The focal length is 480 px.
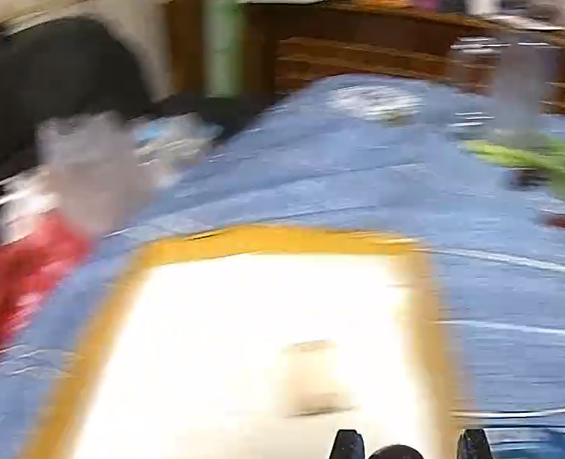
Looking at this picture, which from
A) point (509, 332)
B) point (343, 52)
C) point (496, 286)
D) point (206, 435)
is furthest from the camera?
point (343, 52)

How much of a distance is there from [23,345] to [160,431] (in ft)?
0.41

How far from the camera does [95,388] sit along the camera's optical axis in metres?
0.25

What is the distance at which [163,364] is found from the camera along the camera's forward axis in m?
0.27

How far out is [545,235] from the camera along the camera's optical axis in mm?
360

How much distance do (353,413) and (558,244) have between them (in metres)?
0.24

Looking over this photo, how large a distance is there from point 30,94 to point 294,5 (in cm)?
70.6

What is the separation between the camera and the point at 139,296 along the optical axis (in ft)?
1.04

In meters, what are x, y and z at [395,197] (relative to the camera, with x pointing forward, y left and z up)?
(0.413, -0.097, 0.029)

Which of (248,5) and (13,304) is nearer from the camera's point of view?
(13,304)

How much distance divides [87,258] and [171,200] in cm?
8.9

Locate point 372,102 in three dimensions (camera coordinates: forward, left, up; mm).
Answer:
(638, -115, 176)

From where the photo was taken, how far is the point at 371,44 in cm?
118.4

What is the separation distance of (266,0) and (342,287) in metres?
1.10

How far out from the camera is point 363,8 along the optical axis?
1.12 meters

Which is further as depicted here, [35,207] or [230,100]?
[230,100]

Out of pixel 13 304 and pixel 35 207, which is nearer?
pixel 13 304

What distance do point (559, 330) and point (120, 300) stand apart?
0.29 metres

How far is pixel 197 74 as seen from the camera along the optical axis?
1582 millimetres

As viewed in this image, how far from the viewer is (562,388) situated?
0.778 ft

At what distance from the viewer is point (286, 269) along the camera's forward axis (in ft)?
1.05

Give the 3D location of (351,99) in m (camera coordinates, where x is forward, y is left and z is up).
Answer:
(0.647, -0.087, 0.181)

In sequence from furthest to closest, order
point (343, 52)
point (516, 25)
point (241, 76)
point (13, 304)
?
point (241, 76), point (343, 52), point (516, 25), point (13, 304)
